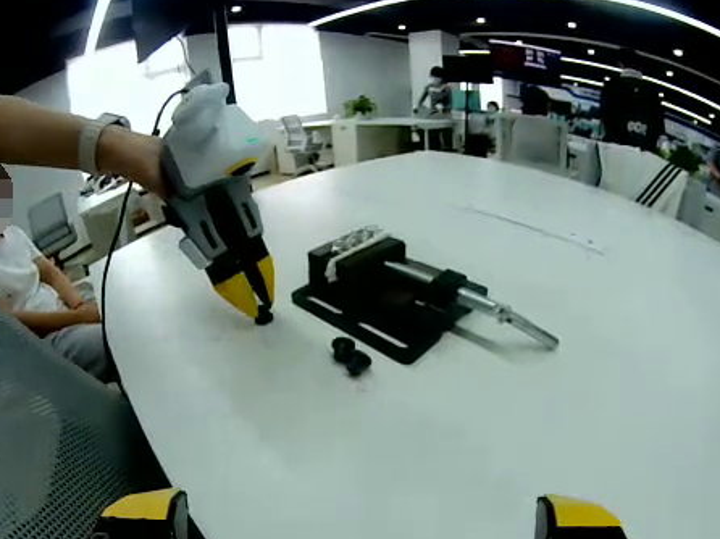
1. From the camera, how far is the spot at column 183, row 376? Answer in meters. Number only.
0.25
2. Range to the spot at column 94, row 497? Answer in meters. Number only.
0.13
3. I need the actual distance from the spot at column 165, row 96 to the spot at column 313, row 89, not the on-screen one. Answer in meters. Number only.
2.35
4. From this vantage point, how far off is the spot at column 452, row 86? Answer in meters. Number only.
4.12
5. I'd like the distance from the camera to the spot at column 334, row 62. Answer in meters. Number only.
5.02
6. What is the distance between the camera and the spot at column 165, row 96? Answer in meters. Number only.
3.42
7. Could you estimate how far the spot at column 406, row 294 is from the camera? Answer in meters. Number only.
0.29
